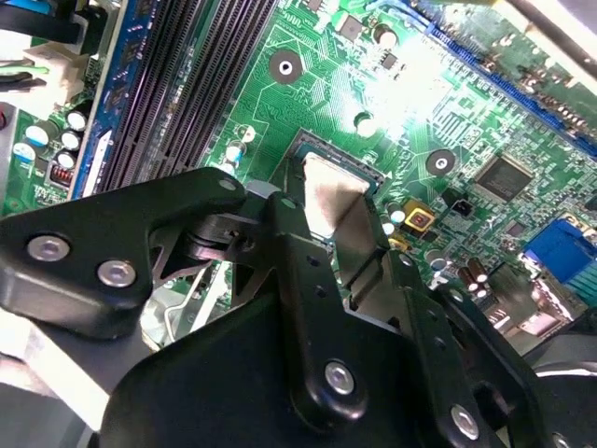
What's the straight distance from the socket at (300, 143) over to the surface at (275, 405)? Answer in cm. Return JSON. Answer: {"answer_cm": 10.7}
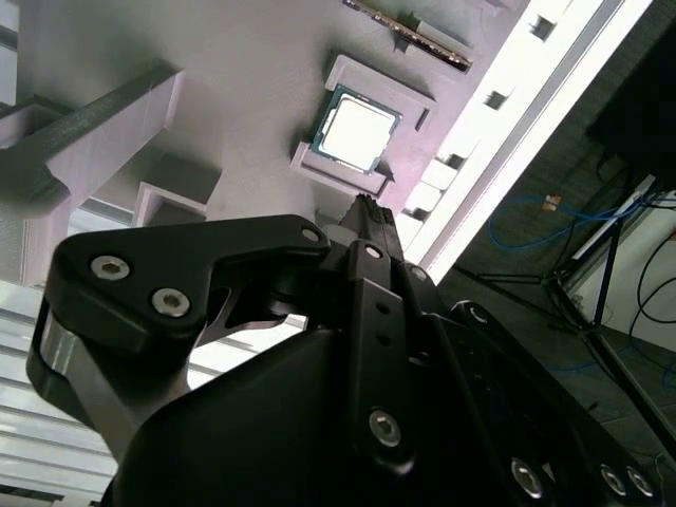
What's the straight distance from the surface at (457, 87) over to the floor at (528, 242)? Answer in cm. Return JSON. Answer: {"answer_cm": 120.9}
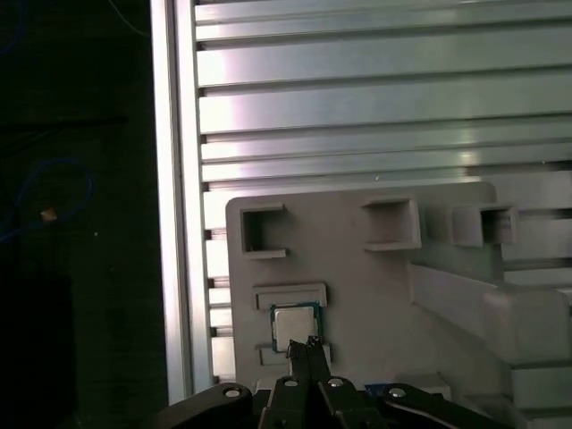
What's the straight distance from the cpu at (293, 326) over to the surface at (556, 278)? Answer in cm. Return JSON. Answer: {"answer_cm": 21.8}
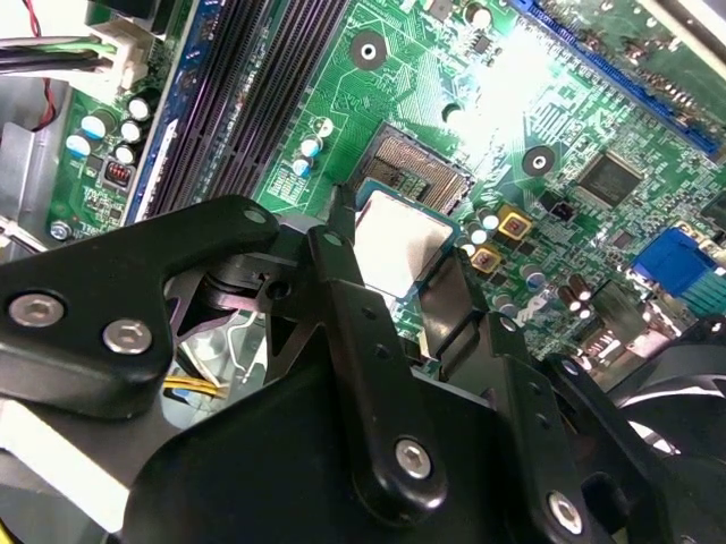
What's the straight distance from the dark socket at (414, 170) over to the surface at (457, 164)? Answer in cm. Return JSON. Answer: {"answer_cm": 1.6}
